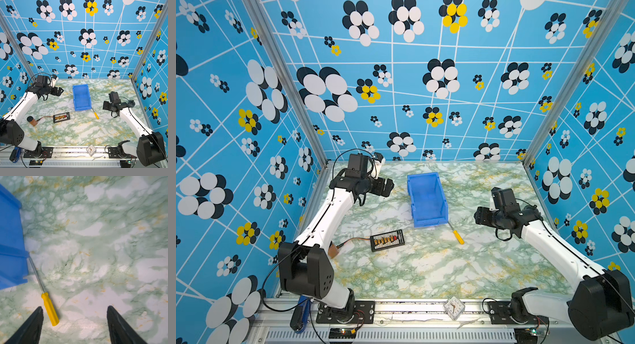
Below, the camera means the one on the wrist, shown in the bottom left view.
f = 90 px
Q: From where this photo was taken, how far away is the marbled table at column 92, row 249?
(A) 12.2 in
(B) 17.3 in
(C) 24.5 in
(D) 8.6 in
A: D
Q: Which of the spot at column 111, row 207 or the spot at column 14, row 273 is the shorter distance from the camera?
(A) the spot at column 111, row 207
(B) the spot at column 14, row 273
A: B
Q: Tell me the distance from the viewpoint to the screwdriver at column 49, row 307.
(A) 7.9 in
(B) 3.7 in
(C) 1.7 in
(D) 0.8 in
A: A
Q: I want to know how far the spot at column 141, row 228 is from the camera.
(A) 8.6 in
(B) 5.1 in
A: A
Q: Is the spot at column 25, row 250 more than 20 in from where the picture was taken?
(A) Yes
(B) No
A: B
